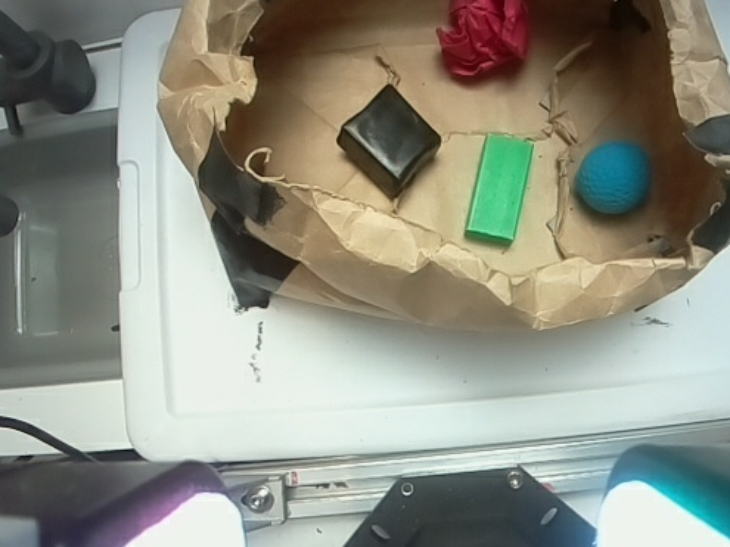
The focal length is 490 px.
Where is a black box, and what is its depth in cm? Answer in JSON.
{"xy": [388, 139], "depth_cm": 28.5}
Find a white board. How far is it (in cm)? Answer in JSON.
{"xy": [457, 363], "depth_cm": 29.5}
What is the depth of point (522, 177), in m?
0.299
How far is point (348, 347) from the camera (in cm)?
29.8
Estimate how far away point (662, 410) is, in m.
0.291
